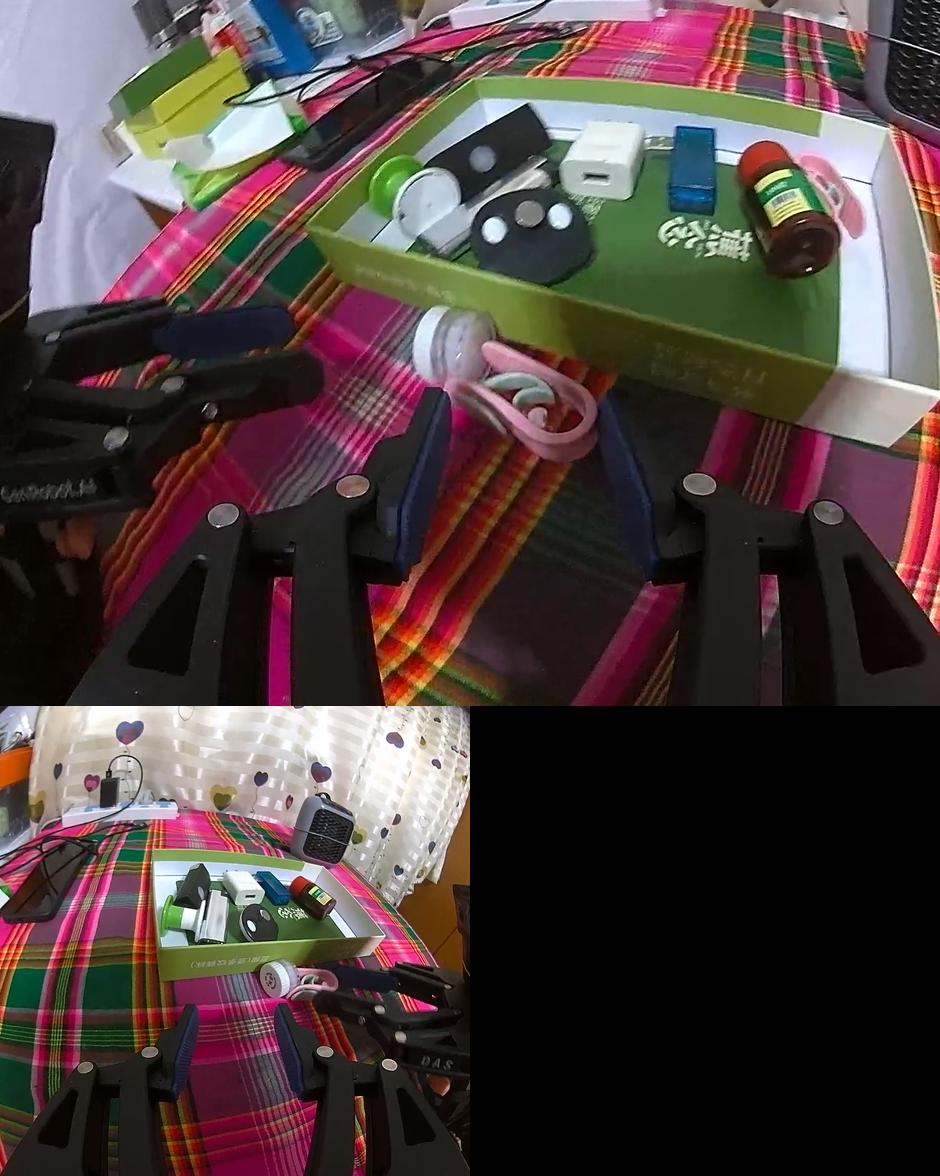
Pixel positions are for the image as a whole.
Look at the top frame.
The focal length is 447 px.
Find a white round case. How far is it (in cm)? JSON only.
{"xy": [449, 343], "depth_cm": 13.8}
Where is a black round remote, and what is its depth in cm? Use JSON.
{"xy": [532, 236], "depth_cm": 17.0}
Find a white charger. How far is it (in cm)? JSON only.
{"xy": [602, 162], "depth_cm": 18.8}
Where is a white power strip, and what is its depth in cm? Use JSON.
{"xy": [560, 5], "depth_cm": 41.2}
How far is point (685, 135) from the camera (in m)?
0.200
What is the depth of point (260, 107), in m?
0.327
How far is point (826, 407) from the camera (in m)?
0.101
